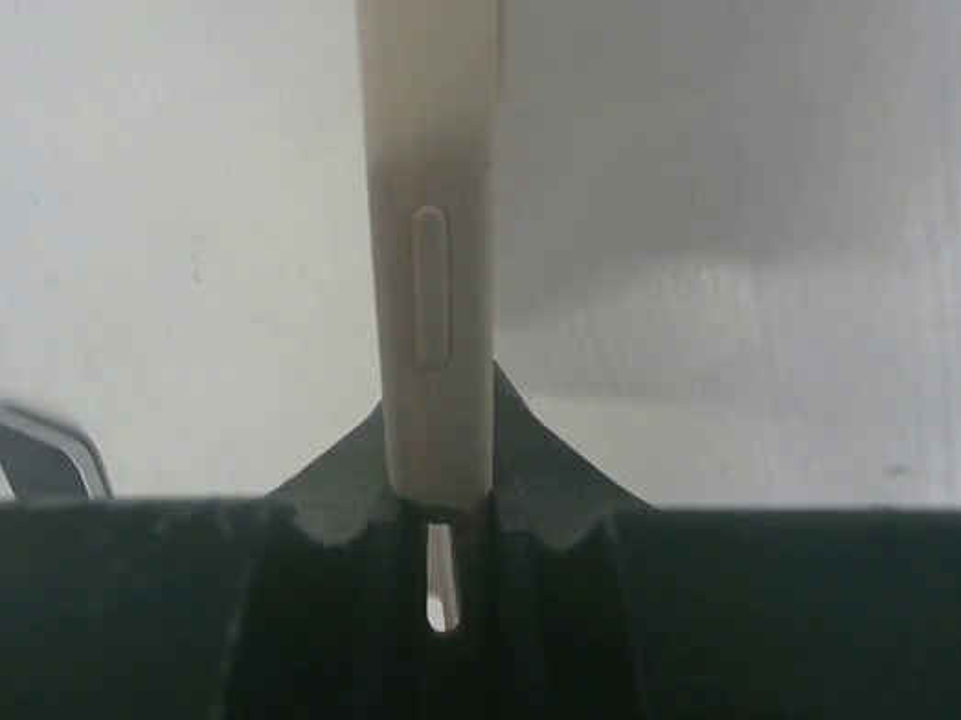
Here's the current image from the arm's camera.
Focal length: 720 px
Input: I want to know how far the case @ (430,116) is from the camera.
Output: 6.2 cm
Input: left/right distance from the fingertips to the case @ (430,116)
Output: left 0.1 cm
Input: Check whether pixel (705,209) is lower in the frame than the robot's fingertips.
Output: no
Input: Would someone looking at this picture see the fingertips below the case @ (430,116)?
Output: yes
